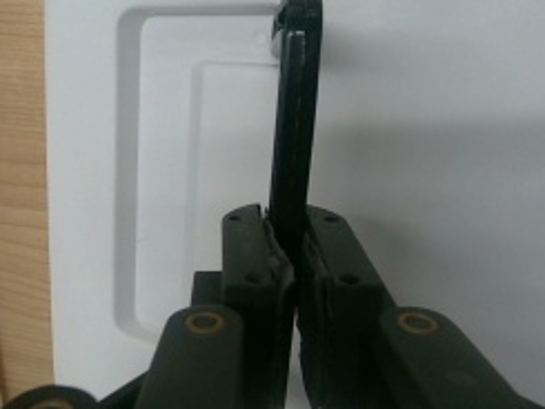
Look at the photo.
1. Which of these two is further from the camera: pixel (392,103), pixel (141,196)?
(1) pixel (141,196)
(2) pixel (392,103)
(1)
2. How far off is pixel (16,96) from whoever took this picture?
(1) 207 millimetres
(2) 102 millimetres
(1)
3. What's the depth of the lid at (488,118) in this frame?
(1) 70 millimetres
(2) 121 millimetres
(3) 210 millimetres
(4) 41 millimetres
(2)
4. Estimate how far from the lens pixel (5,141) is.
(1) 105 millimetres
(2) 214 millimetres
(2)
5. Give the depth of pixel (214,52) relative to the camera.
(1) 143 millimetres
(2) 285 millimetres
(1)
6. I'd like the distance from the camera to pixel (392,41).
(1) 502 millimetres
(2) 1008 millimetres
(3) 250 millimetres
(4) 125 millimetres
(4)
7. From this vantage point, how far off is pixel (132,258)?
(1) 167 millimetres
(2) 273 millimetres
(1)
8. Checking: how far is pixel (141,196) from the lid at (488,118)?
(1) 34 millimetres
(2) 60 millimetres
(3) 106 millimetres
(3)
